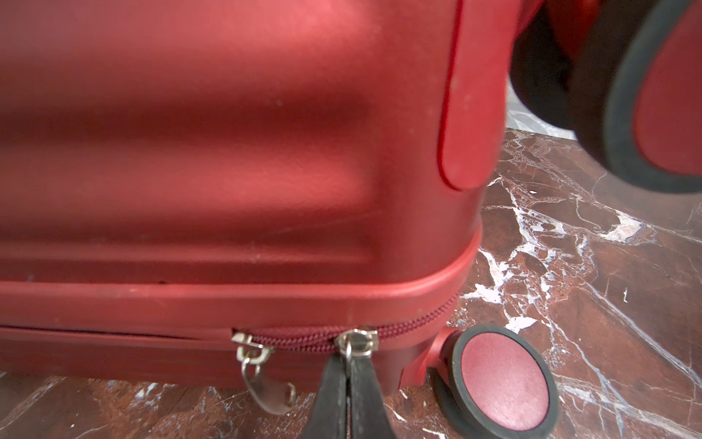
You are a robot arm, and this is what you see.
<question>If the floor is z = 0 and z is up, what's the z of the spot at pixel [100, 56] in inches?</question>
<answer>7.9</answer>
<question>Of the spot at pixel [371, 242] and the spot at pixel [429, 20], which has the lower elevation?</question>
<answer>spot at pixel [371, 242]</answer>
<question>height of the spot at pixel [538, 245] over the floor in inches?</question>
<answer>0.0</answer>
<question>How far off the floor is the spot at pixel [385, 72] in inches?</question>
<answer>7.7</answer>
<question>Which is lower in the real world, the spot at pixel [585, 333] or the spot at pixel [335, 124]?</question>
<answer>spot at pixel [585, 333]</answer>
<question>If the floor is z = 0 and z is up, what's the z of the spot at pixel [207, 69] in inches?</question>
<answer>7.8</answer>
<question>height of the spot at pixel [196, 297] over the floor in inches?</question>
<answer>5.8</answer>
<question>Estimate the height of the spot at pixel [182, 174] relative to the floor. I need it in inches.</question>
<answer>7.0</answer>
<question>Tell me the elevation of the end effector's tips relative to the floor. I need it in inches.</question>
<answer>4.2</answer>
